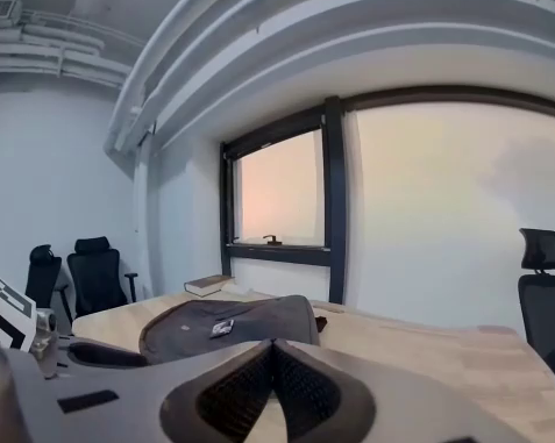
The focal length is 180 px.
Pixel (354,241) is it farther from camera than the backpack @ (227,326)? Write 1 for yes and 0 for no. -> 1
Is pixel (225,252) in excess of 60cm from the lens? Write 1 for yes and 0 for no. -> 1
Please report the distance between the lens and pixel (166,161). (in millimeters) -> That's 1471mm.
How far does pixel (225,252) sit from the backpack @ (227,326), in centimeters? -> That's roughly 100.5cm.
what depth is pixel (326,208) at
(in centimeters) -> Its depth is about 89.5cm.
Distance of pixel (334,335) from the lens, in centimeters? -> About 40.0cm.
